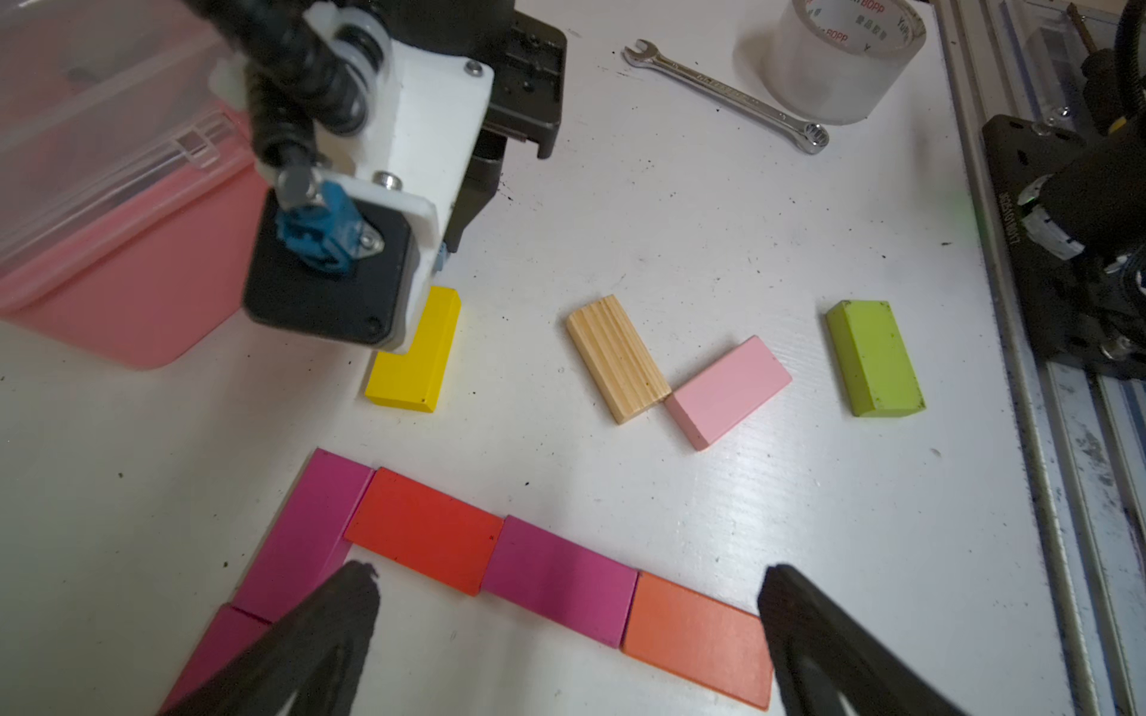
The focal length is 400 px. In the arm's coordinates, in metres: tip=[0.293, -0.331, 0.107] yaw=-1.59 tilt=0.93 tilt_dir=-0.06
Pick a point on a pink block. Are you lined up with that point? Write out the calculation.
Pink block: pixel (729, 391)
Going straight down, the gripper lands at: (562, 575)
Offset right in the picture ≈ 0.083 m
Offset up in the picture ≈ 0.076 m
Picture right, in the arm's axes = (cos(yaw), sin(yaw)) = (cos(-1.59), sin(-1.59)) = (-0.019, -1.000)
Picture up, in the arm's axes = (-sin(yaw), cos(yaw)) = (1.000, -0.019)
Move = offset right × picture right + offset up × picture up = 0.083 × (-0.019, -1.000) + 0.076 × (1.000, -0.019) = (0.074, -0.084) m
Goal = tip + move = (0.293, -0.331) + (0.074, -0.084) = (0.367, -0.415) m
Length of the move = √(0.074² + (-0.084)²) = 0.112 m
Lined up (within 0.02 m)? 0.112 ≥ 0.02, so no
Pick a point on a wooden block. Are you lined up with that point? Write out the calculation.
Wooden block: pixel (616, 357)
Going straight down, the gripper lands at: (562, 575)
Offset right in the picture ≈ 0.027 m
Offset up in the picture ≈ 0.092 m
Picture right, in the arm's axes = (cos(yaw), sin(yaw)) = (cos(-1.59), sin(-1.59)) = (-0.019, -1.000)
Picture up, in the arm's axes = (-sin(yaw), cos(yaw)) = (1.000, -0.019)
Move = offset right × picture right + offset up × picture up = 0.027 × (-0.019, -1.000) + 0.092 × (1.000, -0.019) = (0.091, -0.029) m
Goal = tip + move = (0.293, -0.331) + (0.091, -0.029) = (0.384, -0.360) m
Length of the move = √(0.091² + (-0.029)²) = 0.096 m
Lined up (within 0.02 m)? 0.096 ≥ 0.02, so no
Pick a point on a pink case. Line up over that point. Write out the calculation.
Pink case: pixel (124, 279)
Going straight down, the gripper lands at: (562, 575)
Offset right in the picture ≈ -0.177 m
Offset up in the picture ≈ 0.100 m
Picture right, in the arm's axes = (cos(yaw), sin(yaw)) = (cos(-1.59), sin(-1.59)) = (-0.019, -1.000)
Picture up, in the arm's axes = (-sin(yaw), cos(yaw)) = (1.000, -0.019)
Move = offset right × picture right + offset up × picture up = -0.177 × (-0.019, -1.000) + 0.100 × (1.000, -0.019) = (0.103, 0.175) m
Goal = tip + move = (0.293, -0.331) + (0.103, 0.175) = (0.396, -0.156) m
Length of the move = √(0.103² + 0.175²) = 0.203 m
Already lined up (within 0.02 m)? 0.203 ≥ 0.02, so no
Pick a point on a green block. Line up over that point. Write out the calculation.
Green block: pixel (875, 357)
Going straight down, the gripper lands at: (562, 575)
Offset right in the picture ≈ 0.166 m
Offset up in the picture ≈ 0.096 m
Picture right, in the arm's axes = (cos(yaw), sin(yaw)) = (cos(-1.59), sin(-1.59)) = (-0.019, -1.000)
Picture up, in the arm's axes = (-sin(yaw), cos(yaw)) = (1.000, -0.019)
Move = offset right × picture right + offset up × picture up = 0.166 × (-0.019, -1.000) + 0.096 × (1.000, -0.019) = (0.093, -0.168) m
Goal = tip + move = (0.293, -0.331) + (0.093, -0.168) = (0.386, -0.499) m
Length of the move = √(0.093² + (-0.168)²) = 0.192 m
Already lined up (within 0.02 m)? 0.192 ≥ 0.02, so no
